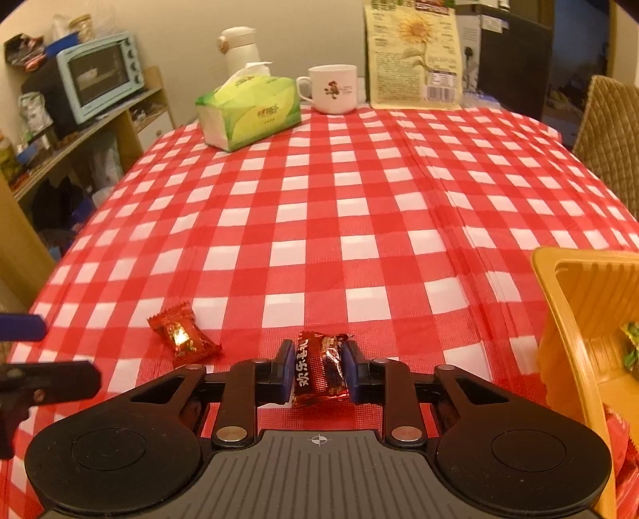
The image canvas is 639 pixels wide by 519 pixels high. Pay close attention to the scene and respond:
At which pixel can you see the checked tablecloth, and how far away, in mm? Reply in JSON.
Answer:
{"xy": [320, 224], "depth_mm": 259}

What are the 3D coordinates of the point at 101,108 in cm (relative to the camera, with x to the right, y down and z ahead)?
(-78.7, -60.8, 74.0)

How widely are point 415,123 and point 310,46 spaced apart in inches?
33.21

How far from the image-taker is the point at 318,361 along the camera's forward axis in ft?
0.433

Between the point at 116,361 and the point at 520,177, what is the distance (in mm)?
467

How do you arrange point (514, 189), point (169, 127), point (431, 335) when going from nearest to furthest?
point (431, 335) → point (514, 189) → point (169, 127)

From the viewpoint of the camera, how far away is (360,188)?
29.3 centimetres

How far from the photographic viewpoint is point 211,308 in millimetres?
207

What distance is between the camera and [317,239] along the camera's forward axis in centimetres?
24.6

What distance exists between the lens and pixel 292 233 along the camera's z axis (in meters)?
0.254

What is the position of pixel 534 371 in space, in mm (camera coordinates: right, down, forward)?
(136, 60, 145)

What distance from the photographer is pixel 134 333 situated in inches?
7.66

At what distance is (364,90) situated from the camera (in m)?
0.507

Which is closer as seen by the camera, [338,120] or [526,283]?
[526,283]

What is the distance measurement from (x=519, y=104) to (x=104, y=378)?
1222 millimetres

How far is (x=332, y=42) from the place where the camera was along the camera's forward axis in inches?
35.62

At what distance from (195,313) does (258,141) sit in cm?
30.8

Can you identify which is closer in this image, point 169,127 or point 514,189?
point 514,189
